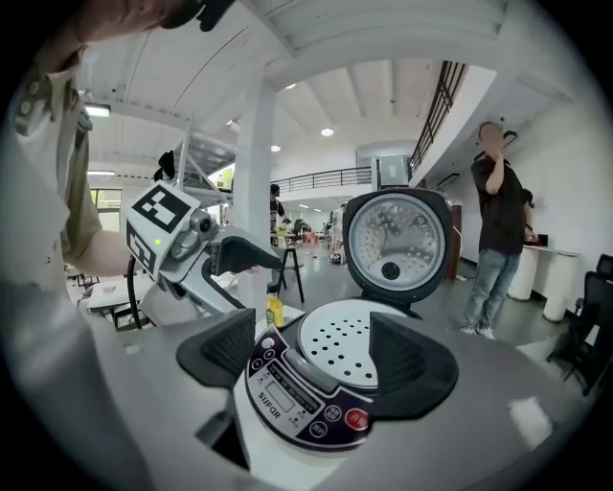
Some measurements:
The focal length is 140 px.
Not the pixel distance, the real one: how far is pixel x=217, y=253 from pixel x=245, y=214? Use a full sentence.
The segment joining pixel x=217, y=253 and pixel x=245, y=214 has a length of 977 millimetres.
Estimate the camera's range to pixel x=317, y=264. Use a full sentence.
The distance between the camera and pixel x=317, y=264 comes out to 3383 millimetres.
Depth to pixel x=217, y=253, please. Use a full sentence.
From the viewpoint of this photo, pixel x=217, y=253 is 188 millimetres away.
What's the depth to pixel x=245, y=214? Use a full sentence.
In this image, the depth of pixel x=245, y=214 is roughly 1060 millimetres.
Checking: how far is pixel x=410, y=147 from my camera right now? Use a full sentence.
Looking through the camera, pixel x=410, y=147 is about 4299 millimetres away.
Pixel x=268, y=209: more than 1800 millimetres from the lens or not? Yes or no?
No
